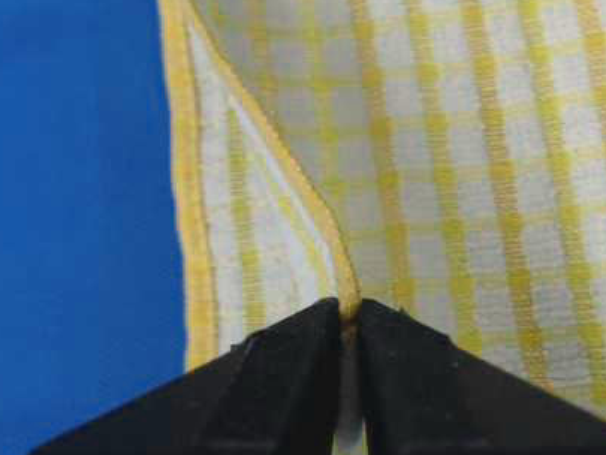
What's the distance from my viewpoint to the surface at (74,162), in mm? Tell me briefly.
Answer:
About 253 mm from the camera.
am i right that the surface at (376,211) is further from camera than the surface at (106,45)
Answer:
No.
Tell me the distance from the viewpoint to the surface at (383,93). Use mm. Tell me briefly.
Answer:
About 230 mm.
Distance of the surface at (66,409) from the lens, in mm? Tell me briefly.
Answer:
About 231 mm.
